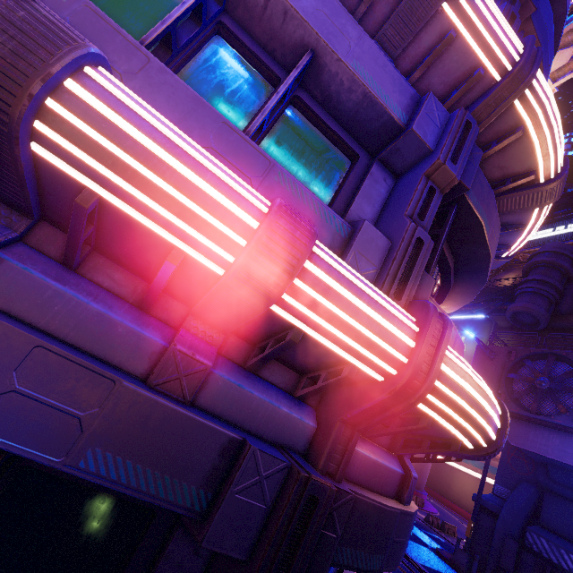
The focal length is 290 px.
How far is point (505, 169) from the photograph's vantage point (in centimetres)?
506

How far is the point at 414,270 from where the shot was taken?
308 cm

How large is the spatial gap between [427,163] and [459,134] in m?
0.57

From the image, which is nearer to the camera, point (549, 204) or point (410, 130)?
point (410, 130)

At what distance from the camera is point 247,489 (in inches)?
90.1

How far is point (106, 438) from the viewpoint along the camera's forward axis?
2.05 m

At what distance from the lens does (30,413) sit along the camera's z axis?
1.89 m

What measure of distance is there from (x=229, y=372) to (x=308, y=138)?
3.21 metres

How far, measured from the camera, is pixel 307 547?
2.28 metres

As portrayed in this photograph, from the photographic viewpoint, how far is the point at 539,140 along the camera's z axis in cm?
459

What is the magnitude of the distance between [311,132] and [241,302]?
2.91 metres

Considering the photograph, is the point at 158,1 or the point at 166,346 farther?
the point at 158,1

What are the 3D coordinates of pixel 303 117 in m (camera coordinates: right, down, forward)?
(0.23, -2.32, 3.93)

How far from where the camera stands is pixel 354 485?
3.15 metres

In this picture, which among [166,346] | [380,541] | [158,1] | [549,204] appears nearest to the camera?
[166,346]

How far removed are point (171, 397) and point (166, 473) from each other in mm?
545

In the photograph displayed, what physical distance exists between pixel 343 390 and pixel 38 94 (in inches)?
130

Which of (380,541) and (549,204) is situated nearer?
(380,541)

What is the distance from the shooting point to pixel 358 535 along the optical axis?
287cm

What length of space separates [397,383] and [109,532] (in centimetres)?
290

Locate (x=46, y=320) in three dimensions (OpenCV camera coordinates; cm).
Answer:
(-185, 26, 220)

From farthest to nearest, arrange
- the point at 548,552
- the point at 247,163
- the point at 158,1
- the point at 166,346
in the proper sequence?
the point at 548,552
the point at 158,1
the point at 247,163
the point at 166,346

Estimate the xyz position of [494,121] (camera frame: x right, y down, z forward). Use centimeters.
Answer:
(331, -263, 456)
